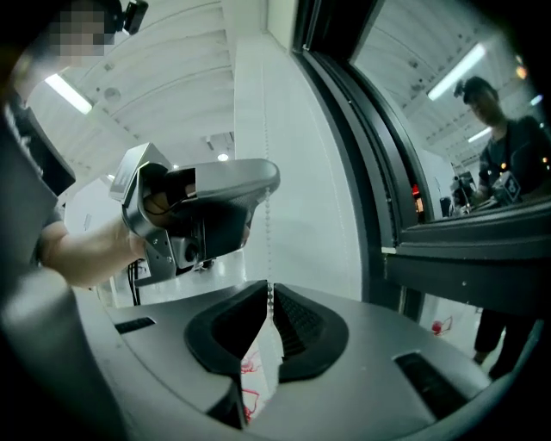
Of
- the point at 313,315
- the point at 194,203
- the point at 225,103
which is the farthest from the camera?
the point at 225,103

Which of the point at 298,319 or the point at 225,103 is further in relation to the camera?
the point at 225,103

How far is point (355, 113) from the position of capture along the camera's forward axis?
0.213 metres

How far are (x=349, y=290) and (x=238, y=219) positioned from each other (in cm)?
24.9

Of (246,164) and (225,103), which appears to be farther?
(225,103)

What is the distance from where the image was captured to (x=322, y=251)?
0.241 m

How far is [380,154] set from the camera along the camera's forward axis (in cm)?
19.6

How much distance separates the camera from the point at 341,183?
0.864ft

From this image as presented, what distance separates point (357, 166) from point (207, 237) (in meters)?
0.306

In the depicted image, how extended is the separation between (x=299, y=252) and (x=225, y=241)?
0.502 feet

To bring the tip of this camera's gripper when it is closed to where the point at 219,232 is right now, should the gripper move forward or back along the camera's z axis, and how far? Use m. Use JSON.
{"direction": "forward", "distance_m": 0.024}

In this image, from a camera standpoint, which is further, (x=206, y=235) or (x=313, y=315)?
(x=206, y=235)

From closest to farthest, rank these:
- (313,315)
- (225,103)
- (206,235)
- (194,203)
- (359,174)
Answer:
1. (313,315)
2. (194,203)
3. (206,235)
4. (359,174)
5. (225,103)

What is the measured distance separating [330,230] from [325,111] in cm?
31.4

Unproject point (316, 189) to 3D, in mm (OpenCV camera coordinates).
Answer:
(96, -65, 266)

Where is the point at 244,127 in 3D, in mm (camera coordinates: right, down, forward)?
(-66, -230, 281)

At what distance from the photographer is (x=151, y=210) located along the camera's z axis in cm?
9.3

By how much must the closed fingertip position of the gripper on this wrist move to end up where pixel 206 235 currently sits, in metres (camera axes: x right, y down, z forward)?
(-0.060, -0.037, 0.019)

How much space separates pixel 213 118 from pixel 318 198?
1938 mm

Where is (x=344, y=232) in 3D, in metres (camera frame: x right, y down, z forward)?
(0.152, 0.027, 0.248)

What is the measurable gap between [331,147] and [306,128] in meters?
0.081

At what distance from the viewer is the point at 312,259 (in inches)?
9.34

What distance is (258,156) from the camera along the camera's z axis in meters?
0.269

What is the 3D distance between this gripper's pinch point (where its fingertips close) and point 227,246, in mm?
56

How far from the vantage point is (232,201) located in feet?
0.379

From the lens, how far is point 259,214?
258 mm

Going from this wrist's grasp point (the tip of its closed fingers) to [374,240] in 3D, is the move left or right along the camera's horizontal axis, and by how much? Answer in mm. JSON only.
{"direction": "right", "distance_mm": 216}
